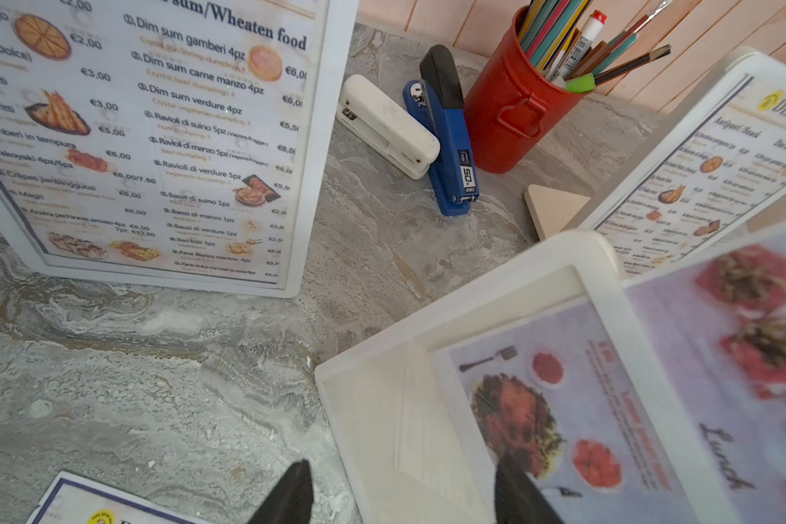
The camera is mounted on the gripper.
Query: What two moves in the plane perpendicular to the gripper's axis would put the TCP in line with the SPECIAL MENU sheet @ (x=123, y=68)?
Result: Go 4.4 in to the left and 3.6 in up.
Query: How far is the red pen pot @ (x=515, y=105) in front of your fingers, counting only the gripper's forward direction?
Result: About 11.0 in.
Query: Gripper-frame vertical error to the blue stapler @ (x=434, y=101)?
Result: For the arm to point straight at the blue stapler @ (x=434, y=101), its up/down shift in the tool frame is 2.7 in up.
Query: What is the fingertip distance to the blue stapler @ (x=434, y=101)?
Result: Distance is 12.7 in.
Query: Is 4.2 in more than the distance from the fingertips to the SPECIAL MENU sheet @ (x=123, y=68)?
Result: no
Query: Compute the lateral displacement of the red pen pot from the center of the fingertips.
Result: It's 3.9 in to the right.
